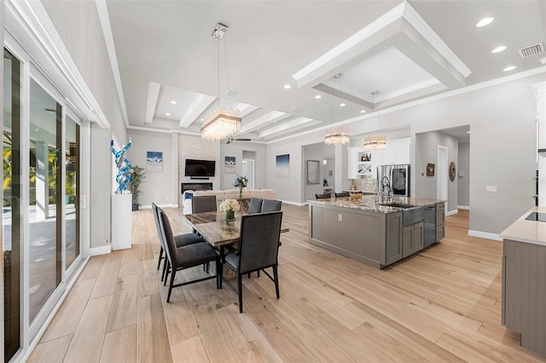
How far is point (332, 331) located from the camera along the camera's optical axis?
1.79 m

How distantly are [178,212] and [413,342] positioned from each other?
7.22 metres

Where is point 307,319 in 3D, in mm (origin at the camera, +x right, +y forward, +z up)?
(309, 1921, -1239)

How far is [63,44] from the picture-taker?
1492 mm

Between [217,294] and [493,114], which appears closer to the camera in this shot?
[217,294]

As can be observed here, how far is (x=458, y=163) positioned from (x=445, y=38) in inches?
269

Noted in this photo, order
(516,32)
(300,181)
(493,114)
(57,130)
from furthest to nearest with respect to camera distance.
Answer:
(300,181) → (493,114) → (516,32) → (57,130)

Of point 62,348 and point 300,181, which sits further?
point 300,181

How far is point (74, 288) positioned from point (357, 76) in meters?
5.59

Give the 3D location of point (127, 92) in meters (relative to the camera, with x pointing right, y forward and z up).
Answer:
(-3.33, 4.92, 2.04)

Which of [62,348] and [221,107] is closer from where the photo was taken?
[62,348]

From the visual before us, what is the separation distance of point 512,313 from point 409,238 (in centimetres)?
164

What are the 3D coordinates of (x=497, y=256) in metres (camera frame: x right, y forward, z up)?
(3.56, 3.41, -1.18)

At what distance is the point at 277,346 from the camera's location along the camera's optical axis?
1.62 metres

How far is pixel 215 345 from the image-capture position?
162 cm

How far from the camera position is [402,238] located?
310 centimetres

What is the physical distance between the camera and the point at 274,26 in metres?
2.74

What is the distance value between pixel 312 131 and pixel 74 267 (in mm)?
7888

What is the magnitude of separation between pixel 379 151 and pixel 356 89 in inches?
105

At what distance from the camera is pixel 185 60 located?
3523 mm

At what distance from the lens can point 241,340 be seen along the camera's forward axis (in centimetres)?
167

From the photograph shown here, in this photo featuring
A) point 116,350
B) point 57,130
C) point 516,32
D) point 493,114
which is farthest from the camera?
point 493,114

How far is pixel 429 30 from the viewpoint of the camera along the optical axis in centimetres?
286
